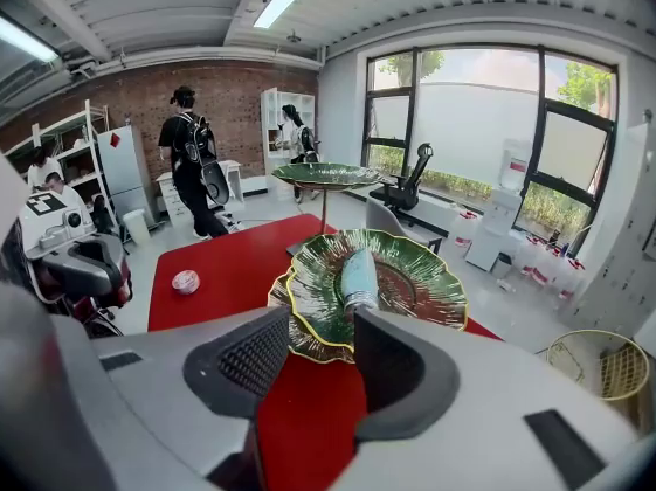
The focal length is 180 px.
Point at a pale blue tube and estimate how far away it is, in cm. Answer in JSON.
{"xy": [357, 279], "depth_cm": 17.7}
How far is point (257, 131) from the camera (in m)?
3.055
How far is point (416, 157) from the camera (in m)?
2.483
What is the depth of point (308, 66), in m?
2.798
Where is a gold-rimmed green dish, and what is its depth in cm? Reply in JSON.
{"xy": [423, 275], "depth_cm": 21.0}
